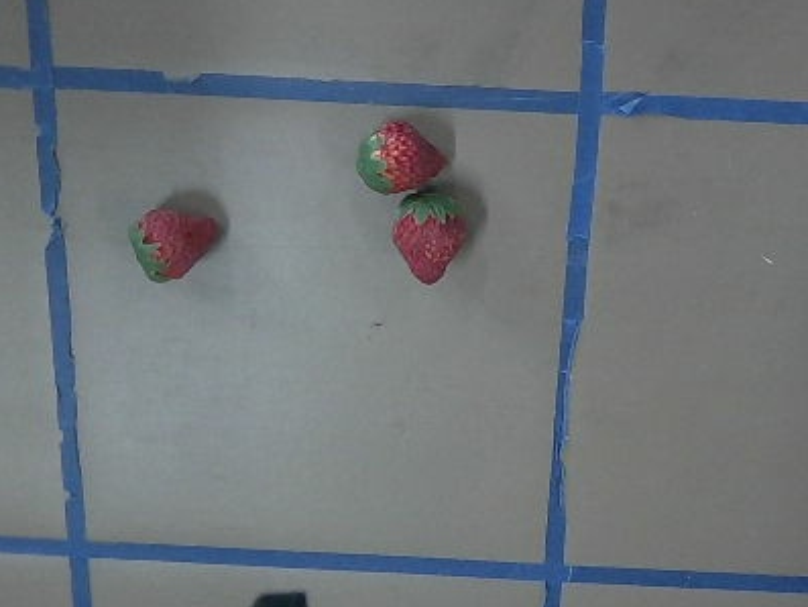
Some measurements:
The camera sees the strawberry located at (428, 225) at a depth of 406 mm.
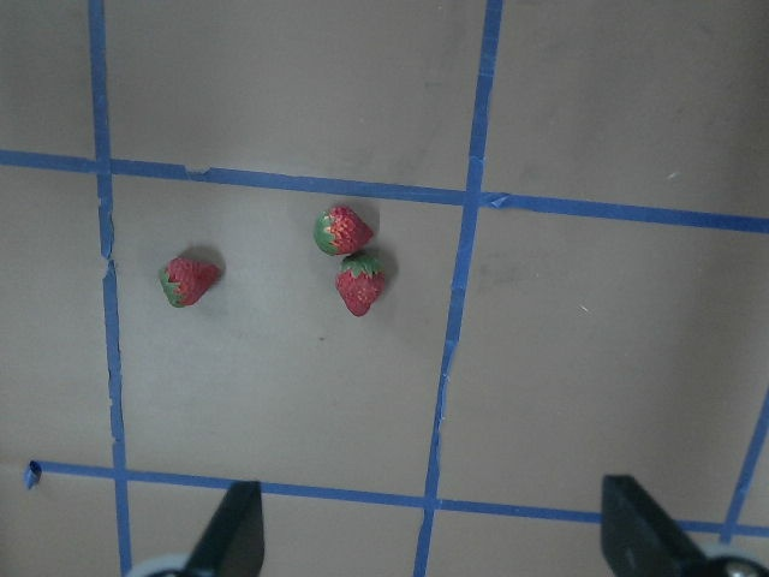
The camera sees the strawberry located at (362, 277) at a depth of 355 mm.
